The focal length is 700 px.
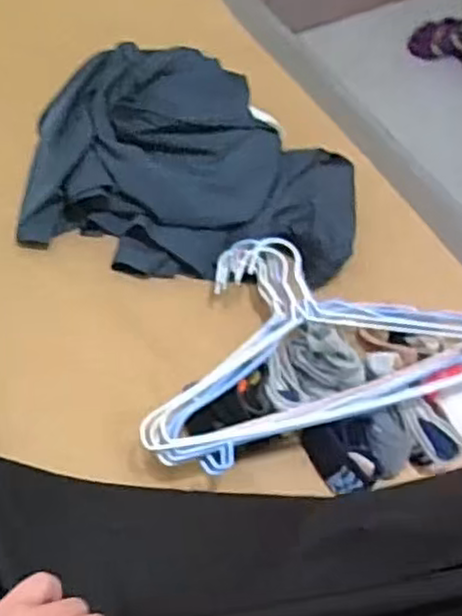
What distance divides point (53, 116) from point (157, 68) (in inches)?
5.69

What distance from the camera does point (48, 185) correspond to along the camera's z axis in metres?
0.84

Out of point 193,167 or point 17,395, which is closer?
point 17,395

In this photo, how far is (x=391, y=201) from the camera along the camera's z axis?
92.3 cm

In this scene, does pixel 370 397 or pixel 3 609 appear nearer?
pixel 3 609

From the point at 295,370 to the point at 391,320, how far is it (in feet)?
0.41

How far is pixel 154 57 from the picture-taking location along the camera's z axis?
2.957 ft

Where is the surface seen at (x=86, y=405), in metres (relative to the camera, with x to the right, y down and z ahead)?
(-0.153, 0.104, 0.729)

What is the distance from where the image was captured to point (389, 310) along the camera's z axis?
797mm

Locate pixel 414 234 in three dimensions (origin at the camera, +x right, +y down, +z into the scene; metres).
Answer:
(0.224, -0.089, 0.914)

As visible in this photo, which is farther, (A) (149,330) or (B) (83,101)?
(B) (83,101)

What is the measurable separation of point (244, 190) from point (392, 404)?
0.988 ft

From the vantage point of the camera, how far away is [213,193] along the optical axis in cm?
84.7

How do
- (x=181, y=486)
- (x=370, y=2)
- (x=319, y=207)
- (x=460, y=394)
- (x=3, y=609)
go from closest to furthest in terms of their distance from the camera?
(x=3, y=609) < (x=181, y=486) < (x=460, y=394) < (x=319, y=207) < (x=370, y=2)

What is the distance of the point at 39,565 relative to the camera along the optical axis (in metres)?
0.57

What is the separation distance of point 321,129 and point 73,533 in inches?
24.42

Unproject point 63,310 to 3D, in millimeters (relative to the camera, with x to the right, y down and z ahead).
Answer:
(-190, 3, 783)

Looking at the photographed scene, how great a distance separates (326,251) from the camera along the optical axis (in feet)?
2.73

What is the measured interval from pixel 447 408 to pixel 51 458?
41.1 centimetres

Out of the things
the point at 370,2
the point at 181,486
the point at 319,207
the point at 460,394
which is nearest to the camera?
the point at 181,486

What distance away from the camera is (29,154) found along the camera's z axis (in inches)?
34.50

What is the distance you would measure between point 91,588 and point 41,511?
10.0cm

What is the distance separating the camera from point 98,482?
67.5cm
